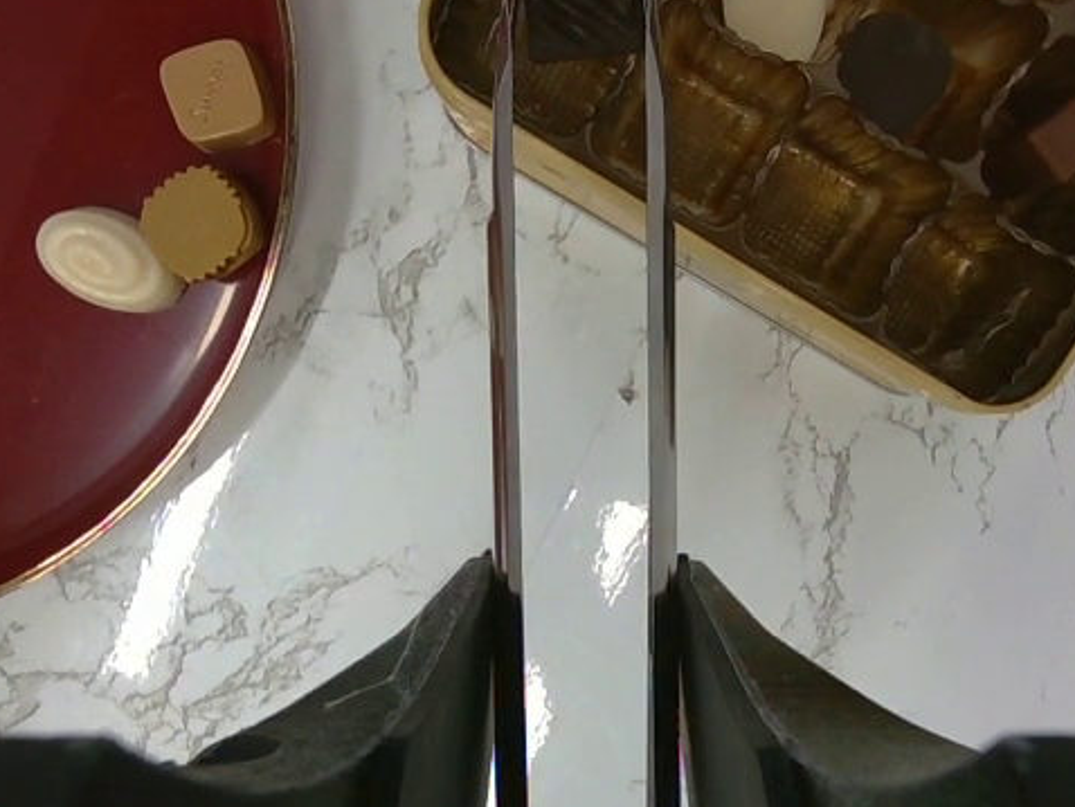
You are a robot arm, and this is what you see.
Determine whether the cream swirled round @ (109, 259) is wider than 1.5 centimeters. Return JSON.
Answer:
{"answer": true}
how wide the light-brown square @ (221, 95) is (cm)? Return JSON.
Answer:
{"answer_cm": 2.5}
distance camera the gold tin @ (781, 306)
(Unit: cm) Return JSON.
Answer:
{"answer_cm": 22.2}
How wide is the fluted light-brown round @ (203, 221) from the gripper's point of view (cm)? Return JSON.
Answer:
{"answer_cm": 3.0}
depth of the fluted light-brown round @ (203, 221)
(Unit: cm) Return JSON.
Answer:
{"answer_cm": 23.4}
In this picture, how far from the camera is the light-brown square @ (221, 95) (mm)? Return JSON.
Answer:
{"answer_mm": 237}
